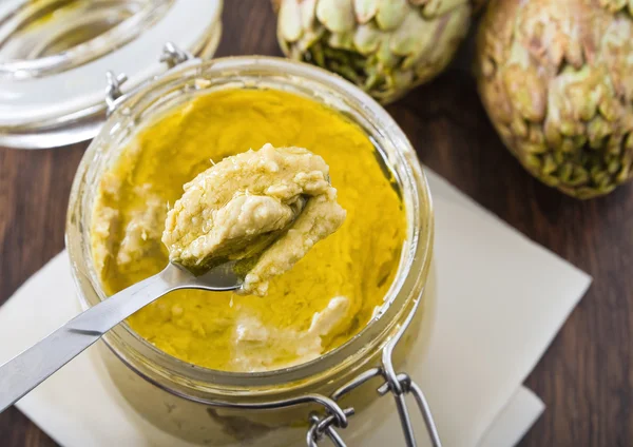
Give your best guess for how wide the jar rim at <396, 290> is. No need to be exact.
Approx. 0.10m.
what depth is the jar rim at <396, 290> at
No need to be exact.
Approx. 0.26m.
